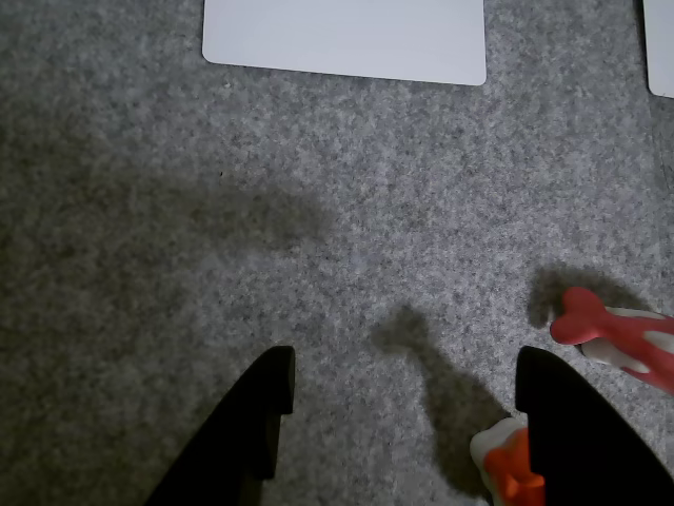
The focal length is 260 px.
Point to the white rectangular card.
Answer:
[345,39]

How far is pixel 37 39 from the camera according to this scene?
6.73 inches
